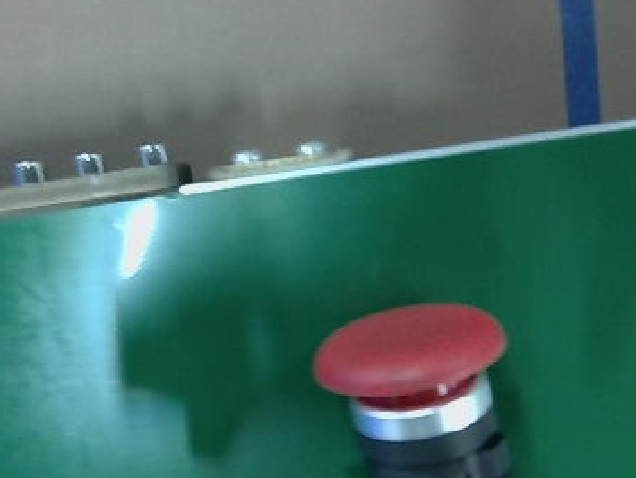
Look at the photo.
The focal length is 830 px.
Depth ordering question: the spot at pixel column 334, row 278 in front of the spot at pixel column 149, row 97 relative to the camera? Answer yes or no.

yes

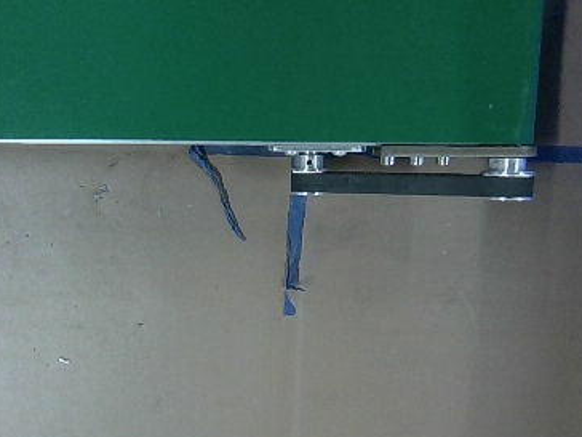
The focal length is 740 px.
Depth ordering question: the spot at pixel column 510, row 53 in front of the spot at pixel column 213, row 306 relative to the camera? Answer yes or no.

yes

